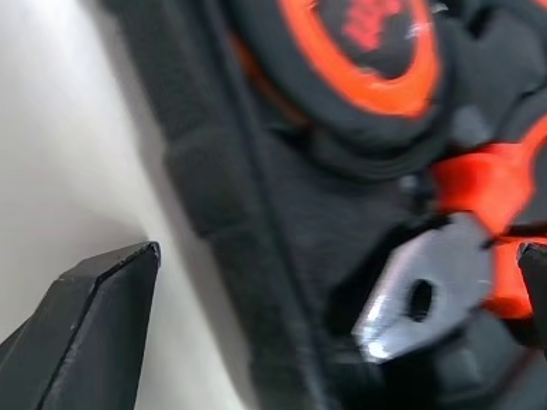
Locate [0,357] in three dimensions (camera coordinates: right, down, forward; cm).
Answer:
(-3.3, 1.8, 6.6)

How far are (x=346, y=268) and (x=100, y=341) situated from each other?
0.050 meters

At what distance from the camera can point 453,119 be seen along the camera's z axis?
13.3 centimetres

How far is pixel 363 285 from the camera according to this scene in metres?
0.107

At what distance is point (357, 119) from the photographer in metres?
0.106

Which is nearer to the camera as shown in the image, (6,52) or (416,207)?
(6,52)

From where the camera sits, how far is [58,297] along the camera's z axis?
0.073 metres

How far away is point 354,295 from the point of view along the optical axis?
0.105m

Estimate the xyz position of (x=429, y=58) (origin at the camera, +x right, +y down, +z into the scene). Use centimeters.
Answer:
(3.5, -3.3, 12.5)

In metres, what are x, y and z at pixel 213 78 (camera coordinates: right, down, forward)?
(-0.010, -0.021, 0.092)

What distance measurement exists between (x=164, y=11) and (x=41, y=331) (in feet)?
0.175

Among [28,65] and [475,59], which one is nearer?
[28,65]

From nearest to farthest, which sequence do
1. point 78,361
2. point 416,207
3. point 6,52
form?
1. point 78,361
2. point 6,52
3. point 416,207

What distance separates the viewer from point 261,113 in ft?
0.322

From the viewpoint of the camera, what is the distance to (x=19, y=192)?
9.6 cm

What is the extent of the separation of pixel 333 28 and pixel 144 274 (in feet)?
0.188

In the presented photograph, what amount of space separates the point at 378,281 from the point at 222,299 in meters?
0.032

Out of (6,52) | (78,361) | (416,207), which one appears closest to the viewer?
(78,361)

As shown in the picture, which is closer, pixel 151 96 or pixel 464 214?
pixel 151 96

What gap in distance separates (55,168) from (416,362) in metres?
0.081

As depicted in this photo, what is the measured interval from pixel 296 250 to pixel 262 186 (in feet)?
0.042

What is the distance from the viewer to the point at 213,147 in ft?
0.307

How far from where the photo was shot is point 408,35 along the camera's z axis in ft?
0.396
